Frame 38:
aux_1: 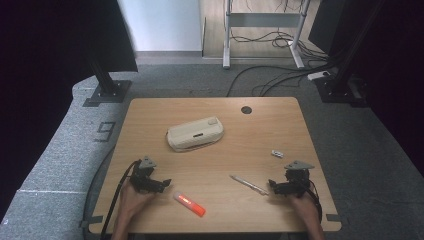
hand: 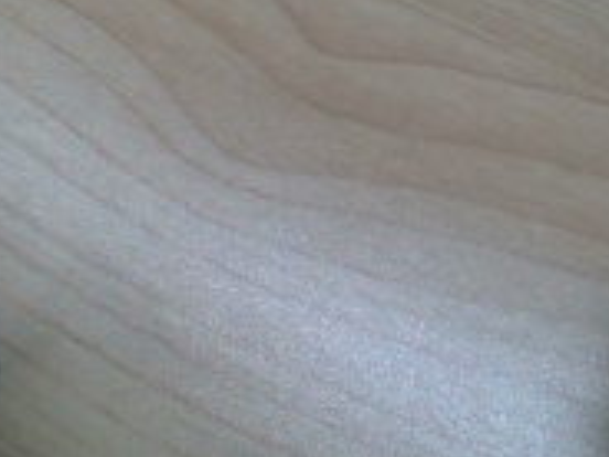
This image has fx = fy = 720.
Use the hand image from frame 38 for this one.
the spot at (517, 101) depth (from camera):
11.6 cm
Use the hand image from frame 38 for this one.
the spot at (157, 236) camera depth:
10.4 cm
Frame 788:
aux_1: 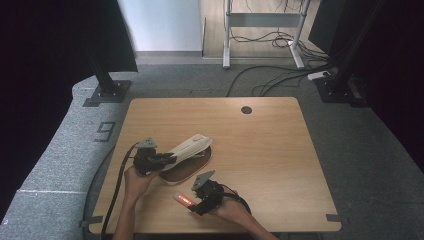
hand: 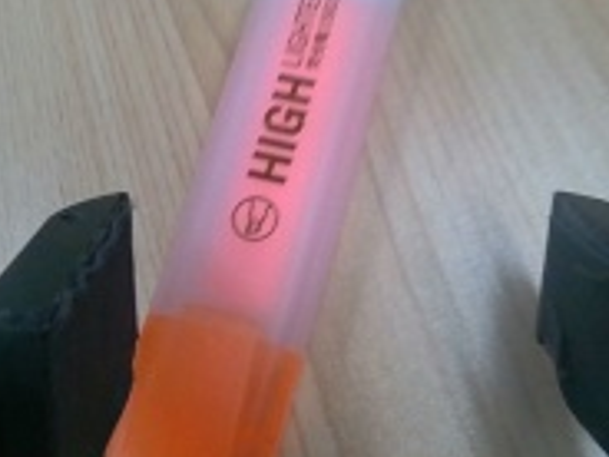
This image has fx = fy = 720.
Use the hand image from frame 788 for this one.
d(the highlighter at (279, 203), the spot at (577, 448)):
5.6 cm
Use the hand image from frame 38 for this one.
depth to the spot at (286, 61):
11.8 cm
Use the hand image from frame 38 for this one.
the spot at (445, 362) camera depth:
9.8 cm
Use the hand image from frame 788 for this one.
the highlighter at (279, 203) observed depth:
10.9 cm
